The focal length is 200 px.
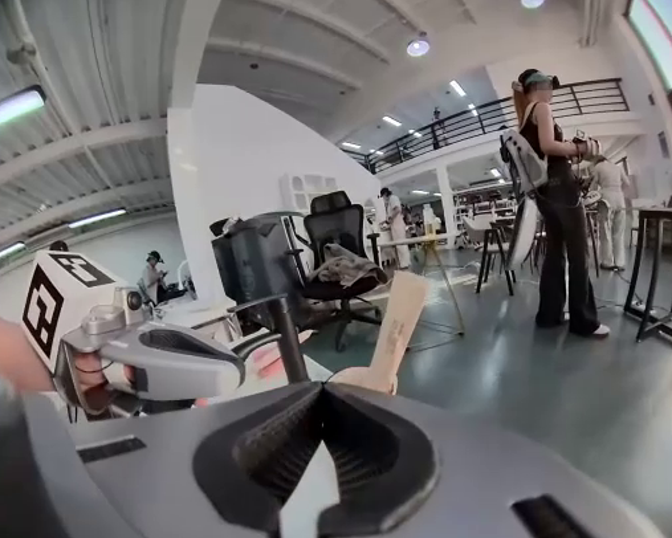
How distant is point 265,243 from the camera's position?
4.878 ft

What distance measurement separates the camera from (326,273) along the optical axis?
4.844 ft

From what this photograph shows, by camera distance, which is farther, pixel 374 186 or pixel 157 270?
pixel 374 186

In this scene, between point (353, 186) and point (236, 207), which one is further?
point (353, 186)

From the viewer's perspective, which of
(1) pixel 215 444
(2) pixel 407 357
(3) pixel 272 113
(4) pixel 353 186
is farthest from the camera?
(4) pixel 353 186

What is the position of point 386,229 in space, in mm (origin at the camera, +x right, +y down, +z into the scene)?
(929, -730, 3653)

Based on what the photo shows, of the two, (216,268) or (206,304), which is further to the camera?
(216,268)

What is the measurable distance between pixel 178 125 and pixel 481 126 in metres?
5.837

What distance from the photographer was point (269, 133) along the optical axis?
2811mm

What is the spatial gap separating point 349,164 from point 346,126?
11.825 ft

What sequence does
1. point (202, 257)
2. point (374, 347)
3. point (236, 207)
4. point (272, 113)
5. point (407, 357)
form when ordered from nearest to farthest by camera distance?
point (407, 357)
point (374, 347)
point (202, 257)
point (236, 207)
point (272, 113)

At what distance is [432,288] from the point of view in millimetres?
2201

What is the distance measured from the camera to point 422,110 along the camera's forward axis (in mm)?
5601

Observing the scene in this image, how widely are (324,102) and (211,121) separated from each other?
480.9cm

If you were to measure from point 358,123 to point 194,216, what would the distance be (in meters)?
6.513

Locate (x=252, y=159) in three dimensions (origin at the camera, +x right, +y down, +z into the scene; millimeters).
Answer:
(-1196, -1616, 2636)

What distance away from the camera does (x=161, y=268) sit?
2.677 m

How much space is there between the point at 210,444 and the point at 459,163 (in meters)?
6.087

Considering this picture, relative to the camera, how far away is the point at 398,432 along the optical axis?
0.212 ft

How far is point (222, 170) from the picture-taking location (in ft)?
7.661

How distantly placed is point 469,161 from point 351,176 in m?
3.172

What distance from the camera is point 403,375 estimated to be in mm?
933

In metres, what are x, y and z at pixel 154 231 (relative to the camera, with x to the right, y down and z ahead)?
(-4.014, -0.933, 3.516)
